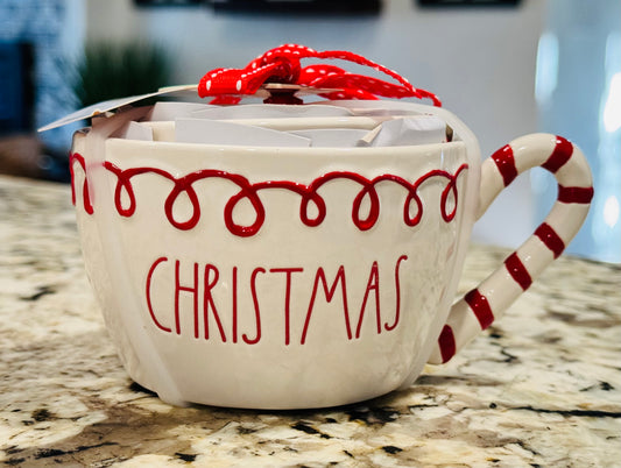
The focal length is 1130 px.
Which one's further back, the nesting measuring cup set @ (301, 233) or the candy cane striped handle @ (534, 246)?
the candy cane striped handle
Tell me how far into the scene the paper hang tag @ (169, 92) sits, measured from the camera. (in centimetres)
28.2 centimetres
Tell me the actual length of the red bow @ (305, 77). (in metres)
0.062 metres
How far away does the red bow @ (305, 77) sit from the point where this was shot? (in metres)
0.302 metres
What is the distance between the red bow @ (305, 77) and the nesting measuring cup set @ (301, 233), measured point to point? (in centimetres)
5.6 centimetres
